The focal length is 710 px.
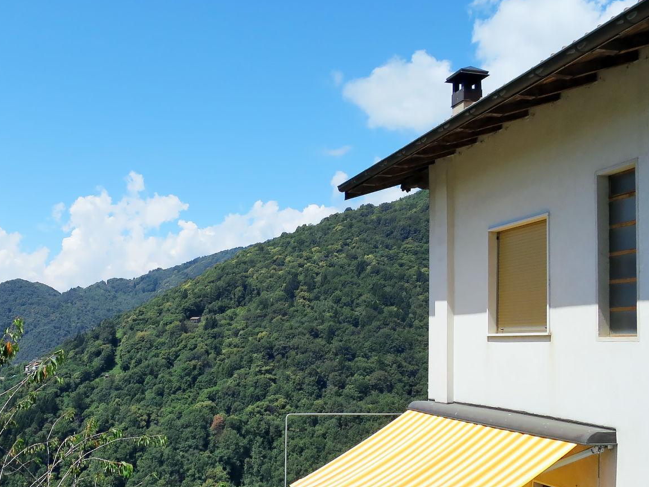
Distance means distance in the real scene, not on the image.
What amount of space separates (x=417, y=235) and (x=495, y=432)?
69.4m

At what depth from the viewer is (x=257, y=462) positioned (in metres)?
57.2

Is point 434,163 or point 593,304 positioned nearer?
point 593,304

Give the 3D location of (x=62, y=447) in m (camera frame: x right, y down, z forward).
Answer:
(-4.27, 3.33, 11.02)

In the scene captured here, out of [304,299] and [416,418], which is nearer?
[416,418]

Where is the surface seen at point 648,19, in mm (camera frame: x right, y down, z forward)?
(2690, -1854, 6337)

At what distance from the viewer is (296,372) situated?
65.8 m

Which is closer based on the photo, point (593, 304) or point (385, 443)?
point (593, 304)

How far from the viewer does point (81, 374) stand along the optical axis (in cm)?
7100

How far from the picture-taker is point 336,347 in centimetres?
6797

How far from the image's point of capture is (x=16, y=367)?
38.2 ft

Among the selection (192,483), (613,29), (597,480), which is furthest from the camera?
(192,483)

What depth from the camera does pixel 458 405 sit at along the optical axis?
1069 centimetres

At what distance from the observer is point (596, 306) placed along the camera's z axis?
8128mm

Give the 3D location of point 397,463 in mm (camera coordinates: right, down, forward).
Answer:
(1042, 3164, 10075)

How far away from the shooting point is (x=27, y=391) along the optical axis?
10482mm

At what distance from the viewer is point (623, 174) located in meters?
8.11

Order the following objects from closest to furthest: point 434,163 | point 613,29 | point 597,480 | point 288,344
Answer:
point 613,29
point 597,480
point 434,163
point 288,344

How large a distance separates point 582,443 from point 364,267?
68.8m

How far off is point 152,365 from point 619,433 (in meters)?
67.9

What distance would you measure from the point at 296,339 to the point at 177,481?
19.8 m

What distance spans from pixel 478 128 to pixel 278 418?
177 feet

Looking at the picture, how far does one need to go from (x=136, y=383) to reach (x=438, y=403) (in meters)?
63.1
